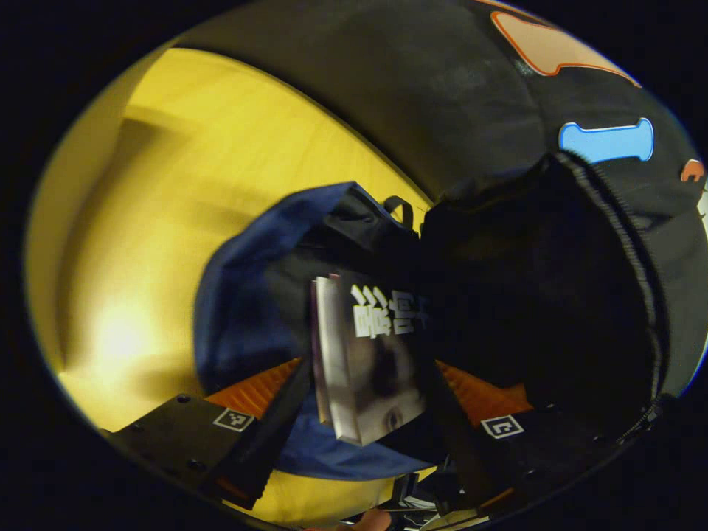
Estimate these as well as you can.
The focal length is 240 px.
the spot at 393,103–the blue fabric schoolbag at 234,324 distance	348 millimeters
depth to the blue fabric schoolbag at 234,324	145 millimeters
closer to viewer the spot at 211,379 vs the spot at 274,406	the spot at 274,406
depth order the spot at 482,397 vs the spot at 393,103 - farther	the spot at 393,103
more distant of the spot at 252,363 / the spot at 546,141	the spot at 546,141
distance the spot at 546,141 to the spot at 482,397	348 millimeters
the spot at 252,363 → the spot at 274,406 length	69 millimeters
